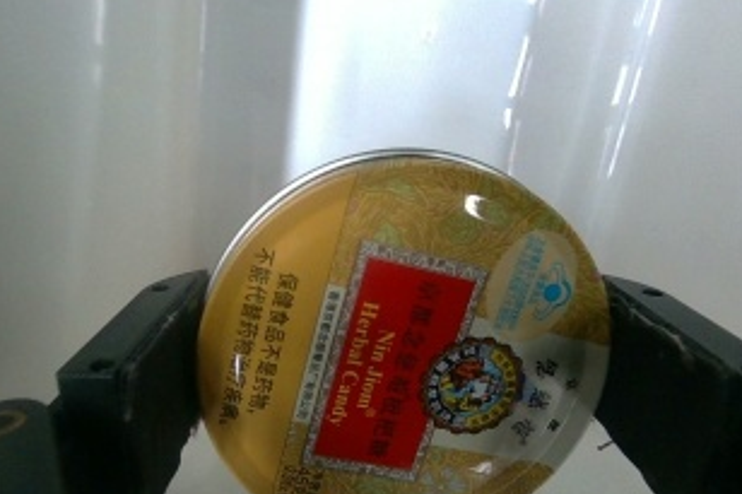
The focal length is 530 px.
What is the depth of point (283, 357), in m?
0.082
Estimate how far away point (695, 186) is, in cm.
20.3
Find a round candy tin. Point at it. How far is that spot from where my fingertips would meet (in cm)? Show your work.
Where the fingertips would meet: pixel (385, 312), depth: about 11.2 cm
Round candy tin: pixel (405, 333), depth: about 8.2 cm
Forward = object depth - fingertip depth = 8.2 - 11.2 = -3.0 cm
Right of the fingertips: about 0.1 cm
Down from the fingertips: about 0.2 cm
Distance = sqrt(forward^2 + right^2 + down^2) = sqrt((-3.0)^2 + 0.1^2 + 0.2^2) = 3.0 cm
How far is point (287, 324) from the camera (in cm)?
8.1
